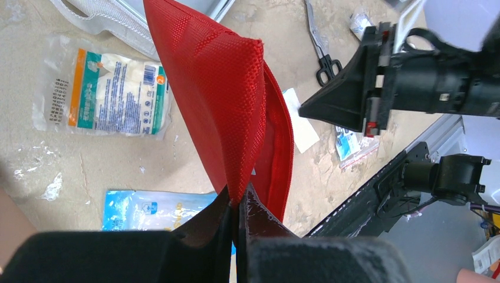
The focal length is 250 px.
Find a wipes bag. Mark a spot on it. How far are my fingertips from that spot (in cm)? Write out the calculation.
Where the fingertips would meet: pixel (240, 186), depth ≈ 14.8 cm
Wipes bag: pixel (101, 91), depth ≈ 26.7 cm
Ahead = object depth - fingertip depth = 26.7 - 14.8 = 11.9 cm
Right of the fingertips ≈ -15.4 cm
Down from the fingertips ≈ -8.1 cm
Total distance = √(ahead² + right² + down²) = √(11.9² + (-15.4)² + (-8.1)²) = 21.1 cm
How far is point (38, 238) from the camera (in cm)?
3.5
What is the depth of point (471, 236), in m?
0.728
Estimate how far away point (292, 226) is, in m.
0.413
